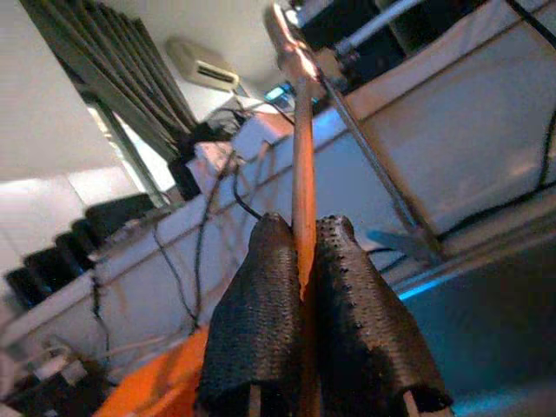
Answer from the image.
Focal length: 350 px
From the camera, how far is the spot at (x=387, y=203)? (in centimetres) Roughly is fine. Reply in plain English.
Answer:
The camera is separated from the spot at (x=387, y=203) by 47 centimetres.
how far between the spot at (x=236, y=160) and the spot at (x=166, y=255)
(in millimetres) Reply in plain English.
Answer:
The vector from the spot at (x=236, y=160) to the spot at (x=166, y=255) has a length of 206 millimetres.
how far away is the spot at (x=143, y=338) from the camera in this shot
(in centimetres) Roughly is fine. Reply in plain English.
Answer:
The distance between the lens and the spot at (x=143, y=338) is 66 centimetres.
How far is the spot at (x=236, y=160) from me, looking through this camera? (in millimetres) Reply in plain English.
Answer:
The spot at (x=236, y=160) sits 545 millimetres from the camera.
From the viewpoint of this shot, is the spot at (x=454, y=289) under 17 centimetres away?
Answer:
No.
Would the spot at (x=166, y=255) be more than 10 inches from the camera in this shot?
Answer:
Yes.
